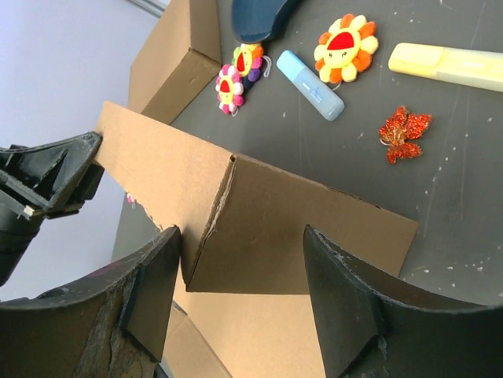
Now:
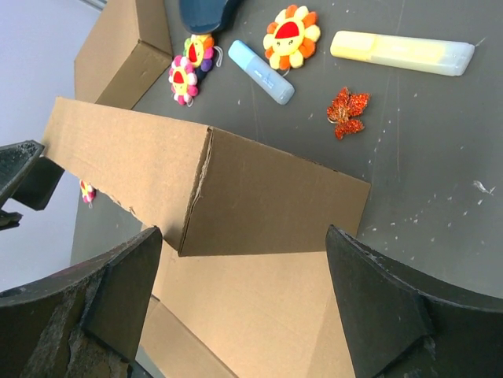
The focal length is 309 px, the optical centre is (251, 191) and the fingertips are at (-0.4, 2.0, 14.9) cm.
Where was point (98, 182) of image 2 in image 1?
[135, 192]
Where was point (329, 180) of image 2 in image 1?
[369, 217]
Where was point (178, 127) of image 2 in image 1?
[203, 150]
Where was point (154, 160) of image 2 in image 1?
[181, 180]
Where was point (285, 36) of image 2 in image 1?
[338, 47]
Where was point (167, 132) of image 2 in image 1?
[193, 153]
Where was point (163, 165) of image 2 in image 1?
[188, 188]
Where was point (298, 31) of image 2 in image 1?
[353, 43]
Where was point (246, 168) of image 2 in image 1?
[271, 202]
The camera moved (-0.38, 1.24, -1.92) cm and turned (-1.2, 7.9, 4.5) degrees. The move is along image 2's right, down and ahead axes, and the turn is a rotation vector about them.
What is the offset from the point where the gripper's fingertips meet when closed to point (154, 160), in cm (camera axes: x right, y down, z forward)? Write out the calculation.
Same point in image 1: (181, 180)
Lens distortion: small
With the camera's turn undone = (181, 180) rotated by (1.2, -7.9, -4.5) degrees = (133, 180)
Disparity in x = 133 - 154 = -21 px
Pixels from centre = 133 - 251 = -118 px
Depth = (focal length × move right - pixels from centre × move ahead) / disparity = (309 × (-0.38) - (-118) × (-1.92)) / (-21) = (-117.42 - 226.56) / (-21) = -343.98 / (-21) = 16.4 cm
Right of the camera = (x - centre x) × depth / focal length = (154 - 251) × 16.4 / 309 = -5.1 cm
Down from the camera = (y - centre y) × depth / focal length = (160 - 191) × 16.4 / 309 = -1.6 cm
Offset = (right, down, depth) - fingertips = (-5.1, -1.6, 16.4) - (-0.4, 2.0, 14.9) = (-4.7, -3.6, 1.5) cm
Is that point where the fingertips would close? no
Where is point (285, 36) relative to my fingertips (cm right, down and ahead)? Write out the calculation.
Same point in image 1: (338, 47)
Lens distortion: small
With the camera's turn undone = (338, 47) rotated by (1.2, -7.9, -4.5) degrees = (283, 38)
Disparity in x = 283 - 285 = -2 px, too small to triangulate
Estimated depth ≈ 32.3 cm
Right of the camera = (x - centre x) × depth / focal length = (285 - 251) × 32.3 / 309 = 3.6 cm
Down from the camera = (y - centre y) × depth / focal length = (36 - 191) × 32.3 / 309 = -16.2 cm
Offset = (right, down, depth) - fingertips = (3.6, -16.2, 32.3) - (-0.4, 2.0, 14.9) = (4.0, -18.2, 17.4) cm
Is that point where the fingertips would close? no
